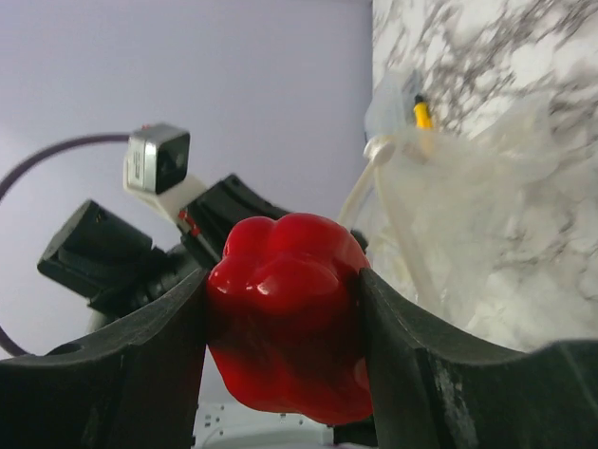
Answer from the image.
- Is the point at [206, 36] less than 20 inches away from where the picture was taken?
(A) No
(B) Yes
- (A) No
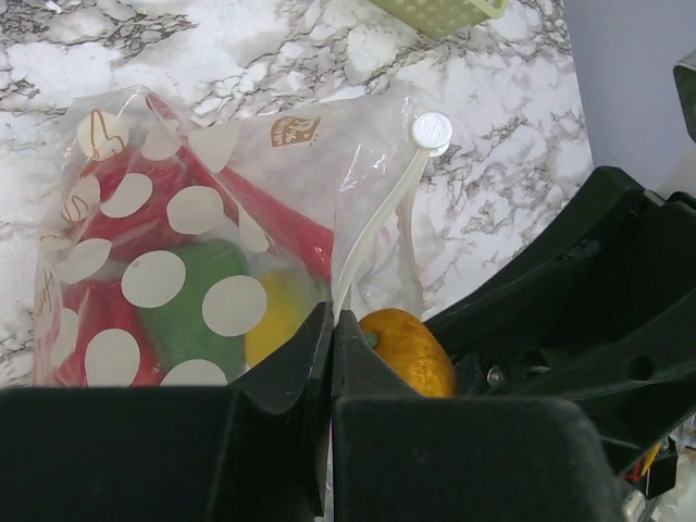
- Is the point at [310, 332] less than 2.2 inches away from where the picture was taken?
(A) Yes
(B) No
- (B) No
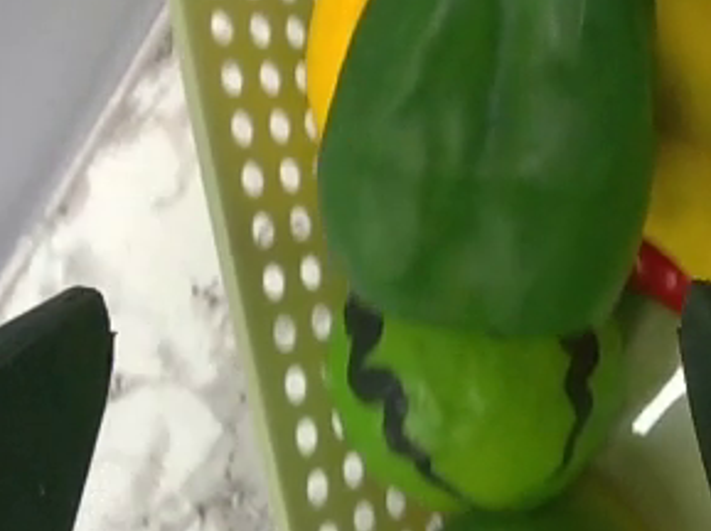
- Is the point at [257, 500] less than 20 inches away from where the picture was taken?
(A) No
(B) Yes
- (B) Yes
